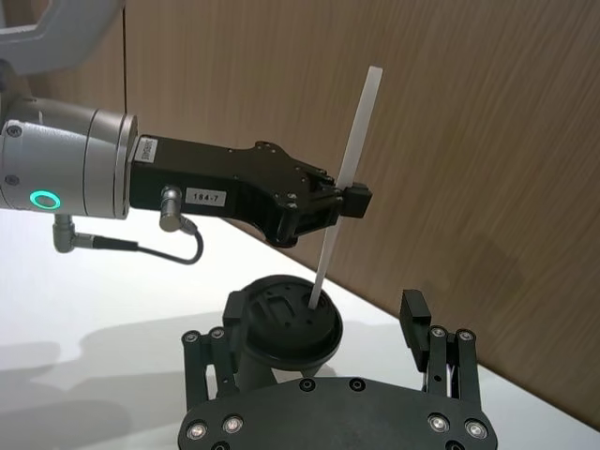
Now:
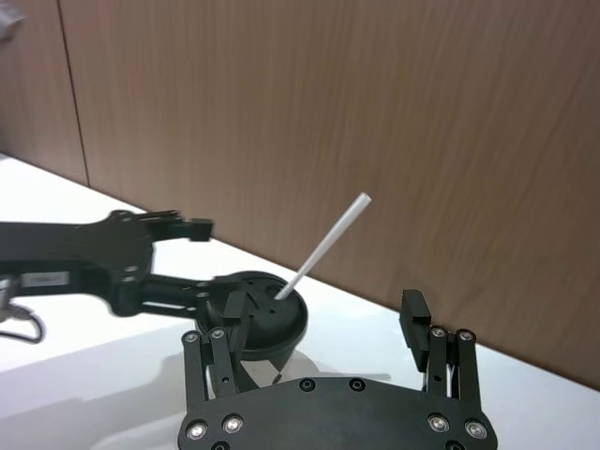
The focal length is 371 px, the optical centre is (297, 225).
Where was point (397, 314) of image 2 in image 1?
hidden
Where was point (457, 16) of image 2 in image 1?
[521, 28]
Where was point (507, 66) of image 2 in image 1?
[570, 85]
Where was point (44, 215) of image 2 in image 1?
hidden
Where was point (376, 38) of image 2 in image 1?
[432, 44]
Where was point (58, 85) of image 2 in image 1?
[100, 62]
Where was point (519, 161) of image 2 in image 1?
[569, 185]
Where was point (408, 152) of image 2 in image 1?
[451, 163]
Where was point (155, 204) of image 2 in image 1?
hidden
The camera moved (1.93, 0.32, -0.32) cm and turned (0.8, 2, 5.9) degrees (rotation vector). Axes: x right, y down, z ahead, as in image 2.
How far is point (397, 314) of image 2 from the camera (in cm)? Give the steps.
Match in image 1: hidden, so can't triangulate
Depth ≈ 43.2 cm
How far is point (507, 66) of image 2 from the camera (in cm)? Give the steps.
Match in image 1: (570, 85)
Lens distortion: small
Without the rotation = (570, 85) rotated by (-0.8, -2, -5.9) degrees = (534, 68)
Parallax in x = 534 − 507 = 27 px
Pixels from centre = 534 − 297 = 237 px
Depth = (focal length × move right − pixels from centre × move ahead) / parallax = (371 × 1.93 − 237 × (-0.32)) / 27 = (716.03 − (-75.84)) / 27 = 791.87 / 27 = 29.3 cm
